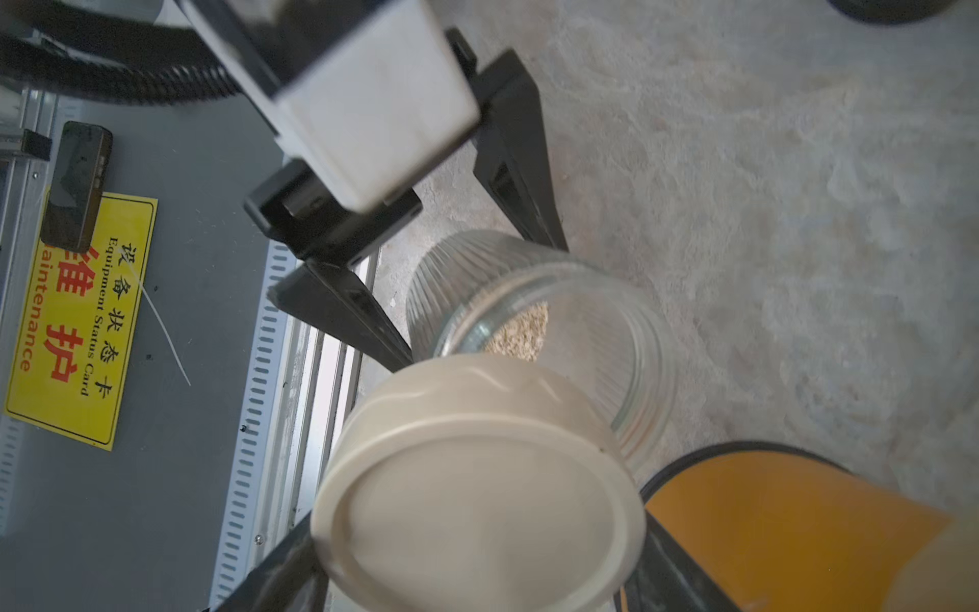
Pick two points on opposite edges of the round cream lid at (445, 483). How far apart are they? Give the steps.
True size: about 6.9 cm
Endpoints: (323, 483), (633, 483)
Size in the image = 633 - 323 = 310 px
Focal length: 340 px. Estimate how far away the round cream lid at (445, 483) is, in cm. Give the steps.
Depth = focal length * true size / size in the image = 340 * 6.9 / 310 = 7.6 cm
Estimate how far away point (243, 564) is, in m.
0.375
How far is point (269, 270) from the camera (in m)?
0.398
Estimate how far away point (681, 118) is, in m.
0.331
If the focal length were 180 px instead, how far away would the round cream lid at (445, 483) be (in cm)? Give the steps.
Depth = focal length * true size / size in the image = 180 * 6.9 / 310 = 4.0 cm
